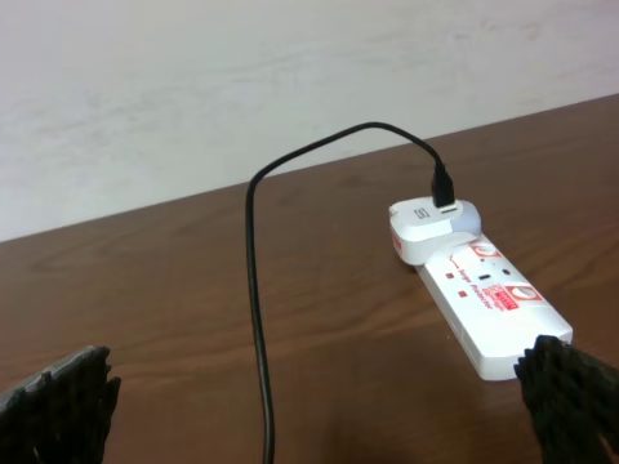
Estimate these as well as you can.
Question: Between pixel x=406, y=432 and pixel x=147, y=92, what's closest to the camera?
Answer: Pixel x=406, y=432.

Question: Work out which of pixel x=101, y=264 and pixel x=472, y=107 is closer to the camera.
Answer: Pixel x=101, y=264.

Question: Please report the distance between the lens and pixel x=512, y=258. [centimetres]
Answer: 36.3 centimeters.

Question: Pixel x=584, y=175 is it farther from camera than pixel x=230, y=208? (yes/no)
Answer: No.

Question: What distance separates pixel x=512, y=258 from pixel x=147, y=92? [centimetres]
Answer: 47.4 centimeters.

